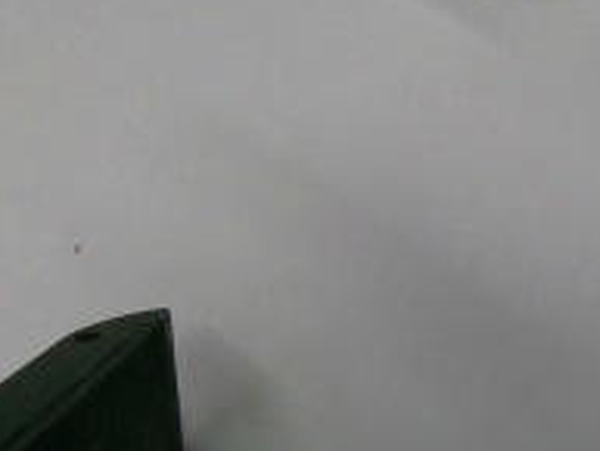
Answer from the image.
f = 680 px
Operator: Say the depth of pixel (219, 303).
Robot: About 11.2 centimeters
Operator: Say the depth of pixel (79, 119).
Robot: About 13.8 centimeters
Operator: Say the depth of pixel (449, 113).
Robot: About 12.4 centimeters
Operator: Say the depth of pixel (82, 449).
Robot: About 6.6 centimeters
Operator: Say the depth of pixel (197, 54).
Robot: About 14.2 centimeters
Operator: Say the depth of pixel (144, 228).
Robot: About 12.2 centimeters
